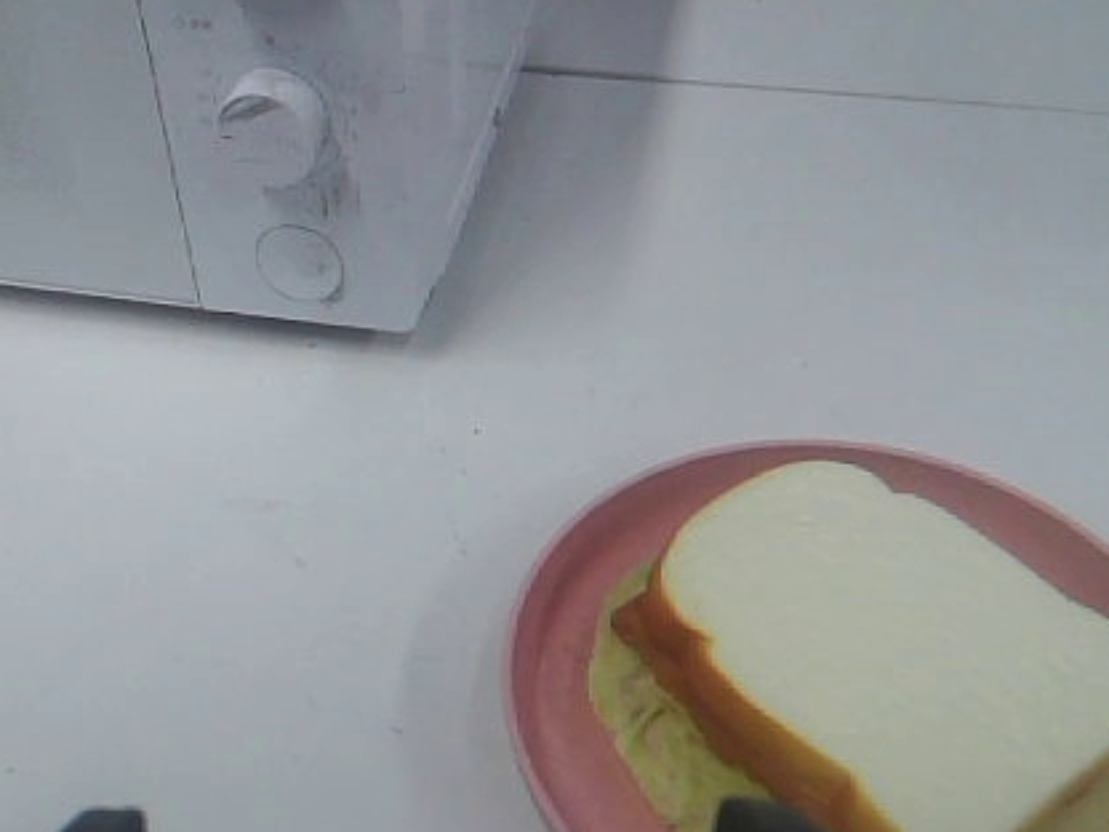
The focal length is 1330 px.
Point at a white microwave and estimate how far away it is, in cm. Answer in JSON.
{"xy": [254, 140], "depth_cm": 46.7}
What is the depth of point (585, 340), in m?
0.562
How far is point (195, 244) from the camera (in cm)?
53.0
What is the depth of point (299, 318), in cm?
54.7
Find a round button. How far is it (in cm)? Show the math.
Pixel: (302, 270)
Opposite edges: (257, 264), (342, 264)
Span in the image = 342 − 257 = 85 px
Actual span ≈ 3.5 cm
Distance = focal length × actual span / span in the image = 1330 × 3.5 / 85 = 54.8 cm
